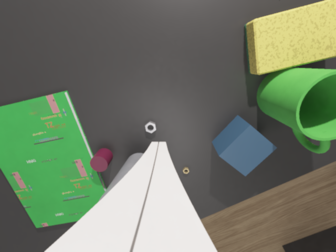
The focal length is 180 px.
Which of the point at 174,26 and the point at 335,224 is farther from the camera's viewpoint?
the point at 335,224

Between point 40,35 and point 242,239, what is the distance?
1.680 metres

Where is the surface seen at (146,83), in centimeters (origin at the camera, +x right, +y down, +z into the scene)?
(-3.2, -6.5, 27.8)

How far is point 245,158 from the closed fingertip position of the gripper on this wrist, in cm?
16.1

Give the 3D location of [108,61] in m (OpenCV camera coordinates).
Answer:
(-0.087, -0.095, 0.269)

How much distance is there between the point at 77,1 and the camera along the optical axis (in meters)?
0.245

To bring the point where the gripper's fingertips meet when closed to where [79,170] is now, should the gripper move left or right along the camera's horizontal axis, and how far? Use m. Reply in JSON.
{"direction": "left", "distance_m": 0.146}

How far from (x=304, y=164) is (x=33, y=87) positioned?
0.464 metres

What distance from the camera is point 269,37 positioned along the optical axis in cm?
22.5

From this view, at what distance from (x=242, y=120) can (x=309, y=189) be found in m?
1.355

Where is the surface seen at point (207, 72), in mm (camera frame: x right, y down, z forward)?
(59, -80, 271)

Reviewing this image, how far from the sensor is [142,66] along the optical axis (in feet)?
0.886

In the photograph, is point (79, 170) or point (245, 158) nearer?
point (245, 158)

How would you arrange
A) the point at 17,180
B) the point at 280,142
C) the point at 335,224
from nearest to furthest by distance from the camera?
the point at 280,142 → the point at 17,180 → the point at 335,224

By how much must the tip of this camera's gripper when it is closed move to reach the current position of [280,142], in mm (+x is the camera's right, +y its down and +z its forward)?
(197, 6, 148)

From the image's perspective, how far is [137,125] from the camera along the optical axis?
0.986 ft

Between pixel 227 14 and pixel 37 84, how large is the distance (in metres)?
0.295

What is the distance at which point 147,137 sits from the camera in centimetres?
30.7

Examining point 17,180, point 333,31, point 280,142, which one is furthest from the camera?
point 17,180

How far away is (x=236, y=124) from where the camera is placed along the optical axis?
0.274 metres

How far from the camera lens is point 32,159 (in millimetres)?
313

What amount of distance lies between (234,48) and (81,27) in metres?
0.217

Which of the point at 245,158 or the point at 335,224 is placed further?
the point at 335,224

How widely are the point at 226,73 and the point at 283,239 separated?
1651mm

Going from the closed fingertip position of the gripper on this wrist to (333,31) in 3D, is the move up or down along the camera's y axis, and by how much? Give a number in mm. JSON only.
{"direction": "up", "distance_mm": 135}

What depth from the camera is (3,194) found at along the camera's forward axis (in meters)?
0.351

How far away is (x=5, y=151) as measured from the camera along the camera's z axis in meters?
0.309
